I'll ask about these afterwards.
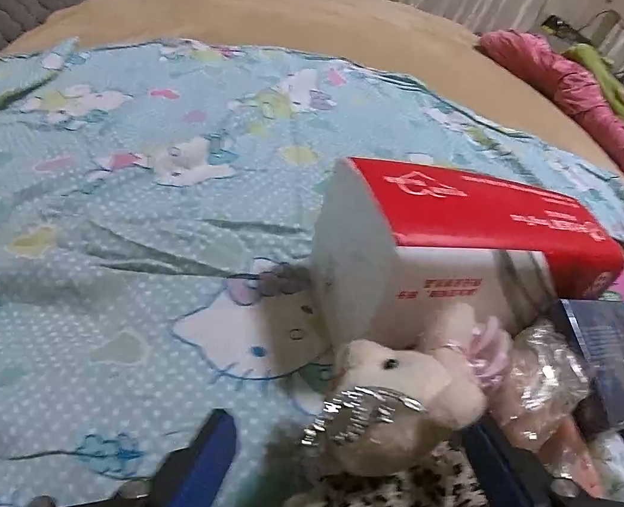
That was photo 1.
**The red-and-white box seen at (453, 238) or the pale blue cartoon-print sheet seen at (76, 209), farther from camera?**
The pale blue cartoon-print sheet.

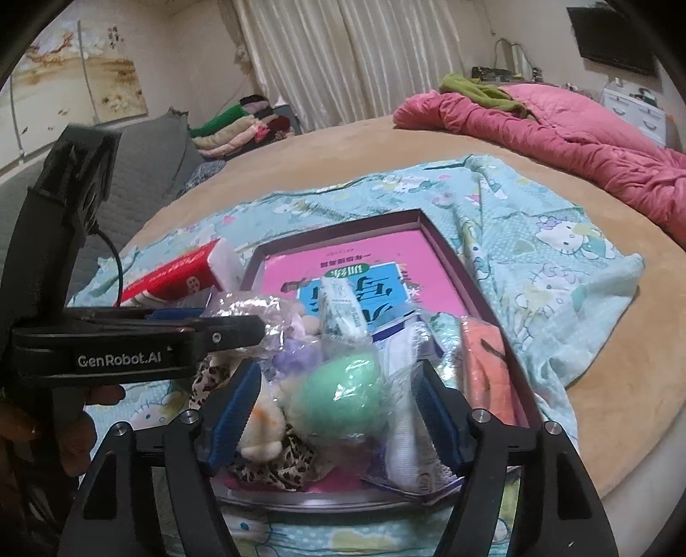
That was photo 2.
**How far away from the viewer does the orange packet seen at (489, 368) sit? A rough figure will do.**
0.13 m.

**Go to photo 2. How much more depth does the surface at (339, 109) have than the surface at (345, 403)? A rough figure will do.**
2.14 m.

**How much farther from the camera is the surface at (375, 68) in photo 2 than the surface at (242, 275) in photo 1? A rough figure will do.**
1.77 m.

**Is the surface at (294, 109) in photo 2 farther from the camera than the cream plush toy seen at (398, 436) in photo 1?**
Yep.

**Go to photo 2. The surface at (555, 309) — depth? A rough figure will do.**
0.18 m.

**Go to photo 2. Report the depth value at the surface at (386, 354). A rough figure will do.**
0.14 m.

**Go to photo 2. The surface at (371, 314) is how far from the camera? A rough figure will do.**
0.24 m.

